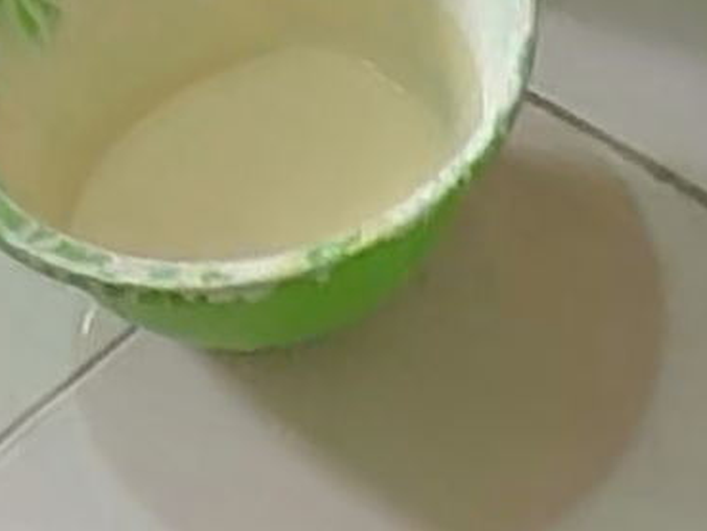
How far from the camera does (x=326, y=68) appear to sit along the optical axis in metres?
0.665

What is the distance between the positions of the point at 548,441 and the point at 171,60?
0.781 ft

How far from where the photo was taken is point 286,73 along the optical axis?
0.668m

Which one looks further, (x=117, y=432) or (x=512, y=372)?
(x=512, y=372)

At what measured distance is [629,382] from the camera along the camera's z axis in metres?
0.648

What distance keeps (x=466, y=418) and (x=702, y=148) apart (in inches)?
6.55

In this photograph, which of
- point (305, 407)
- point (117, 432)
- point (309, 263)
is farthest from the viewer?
point (305, 407)

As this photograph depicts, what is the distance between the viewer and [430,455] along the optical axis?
0.651m

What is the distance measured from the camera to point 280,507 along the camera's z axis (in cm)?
57.7

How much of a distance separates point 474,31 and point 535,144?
0.097 meters

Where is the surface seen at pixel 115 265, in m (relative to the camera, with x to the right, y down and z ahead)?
(-0.081, 0.000, 0.496)

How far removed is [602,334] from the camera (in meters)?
0.660

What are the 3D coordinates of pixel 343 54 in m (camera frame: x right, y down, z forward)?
(-0.004, -0.095, 0.665)

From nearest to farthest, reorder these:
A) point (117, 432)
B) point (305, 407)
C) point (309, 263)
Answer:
point (309, 263) < point (117, 432) < point (305, 407)

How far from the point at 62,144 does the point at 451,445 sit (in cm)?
21.6

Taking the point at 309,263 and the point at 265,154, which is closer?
the point at 309,263

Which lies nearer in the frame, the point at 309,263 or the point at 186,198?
the point at 309,263

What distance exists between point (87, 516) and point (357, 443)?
13.3 cm

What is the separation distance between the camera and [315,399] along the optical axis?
2.172ft

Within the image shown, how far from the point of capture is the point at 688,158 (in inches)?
27.06

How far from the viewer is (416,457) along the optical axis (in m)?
0.653

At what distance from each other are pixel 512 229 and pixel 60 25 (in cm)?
22.2

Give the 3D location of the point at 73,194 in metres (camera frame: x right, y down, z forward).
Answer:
(-0.122, -0.031, 0.640)
